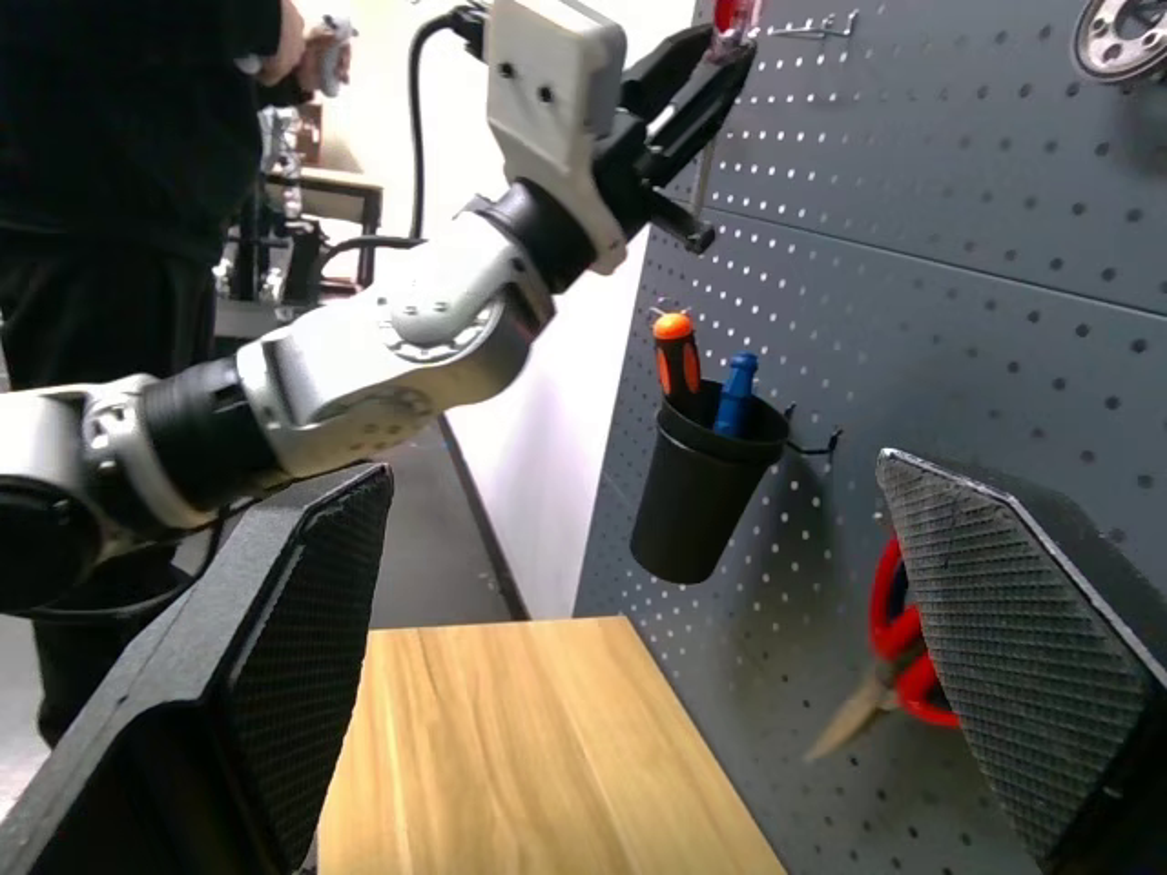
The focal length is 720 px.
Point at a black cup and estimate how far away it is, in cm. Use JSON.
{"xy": [702, 474], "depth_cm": 42.9}
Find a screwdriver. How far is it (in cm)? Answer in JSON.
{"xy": [679, 363], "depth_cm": 41.9}
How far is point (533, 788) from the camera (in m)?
0.508
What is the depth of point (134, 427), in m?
0.261
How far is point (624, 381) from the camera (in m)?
0.755
